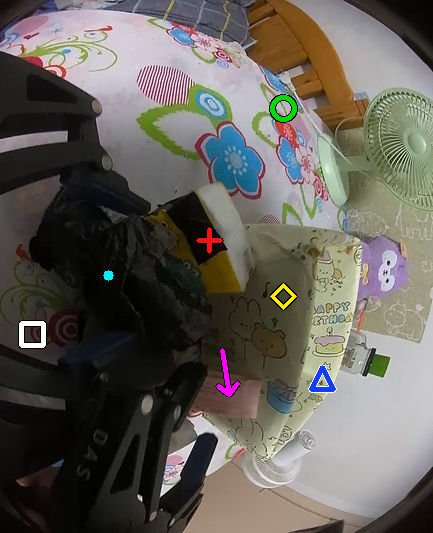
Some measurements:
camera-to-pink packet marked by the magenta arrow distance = 0.12 m
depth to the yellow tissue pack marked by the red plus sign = 0.09 m
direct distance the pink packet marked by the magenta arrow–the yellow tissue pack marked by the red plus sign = 0.10 m
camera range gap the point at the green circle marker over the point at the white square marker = 0.13 m
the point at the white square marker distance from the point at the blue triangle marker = 0.31 m
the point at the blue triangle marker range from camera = 0.21 m
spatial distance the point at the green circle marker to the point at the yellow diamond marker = 0.32 m
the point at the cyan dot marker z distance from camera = 0.08 m
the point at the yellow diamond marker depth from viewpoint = 0.09 m
